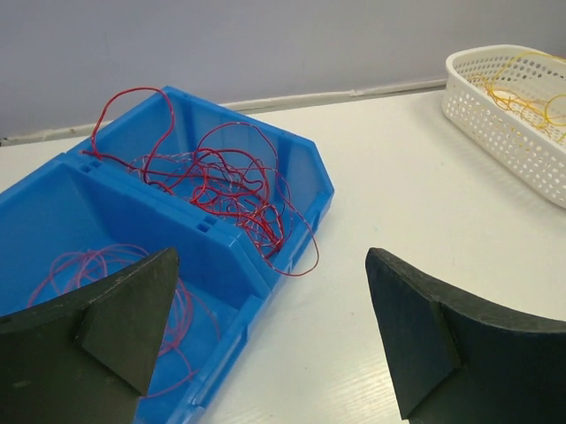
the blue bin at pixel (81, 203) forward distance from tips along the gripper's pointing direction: 15.6 centimetres
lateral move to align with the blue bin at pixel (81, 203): 20.7 centimetres left
